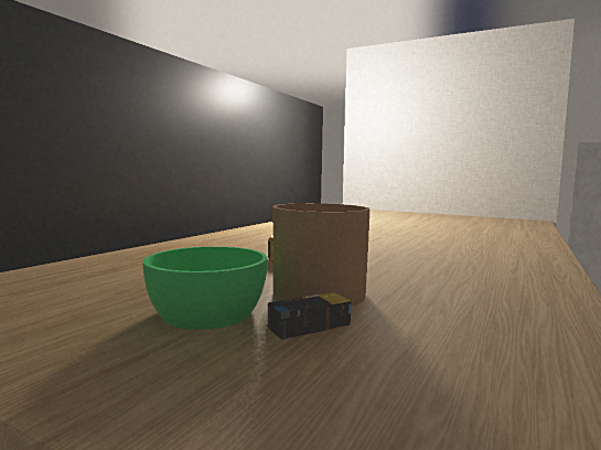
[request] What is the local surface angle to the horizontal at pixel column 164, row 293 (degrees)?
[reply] 79
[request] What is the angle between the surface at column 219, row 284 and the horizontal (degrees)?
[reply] 86
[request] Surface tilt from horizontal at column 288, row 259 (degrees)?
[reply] 89
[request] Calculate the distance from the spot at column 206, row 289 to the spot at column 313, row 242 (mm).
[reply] 108
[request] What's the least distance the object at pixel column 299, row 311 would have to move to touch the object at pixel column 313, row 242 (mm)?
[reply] 16
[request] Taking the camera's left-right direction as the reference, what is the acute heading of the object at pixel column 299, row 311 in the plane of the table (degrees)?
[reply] 29
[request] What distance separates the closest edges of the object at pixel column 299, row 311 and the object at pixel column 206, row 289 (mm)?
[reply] 16
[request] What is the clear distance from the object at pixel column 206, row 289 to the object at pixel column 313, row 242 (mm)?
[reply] 17
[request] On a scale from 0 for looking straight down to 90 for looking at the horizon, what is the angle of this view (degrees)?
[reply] 82
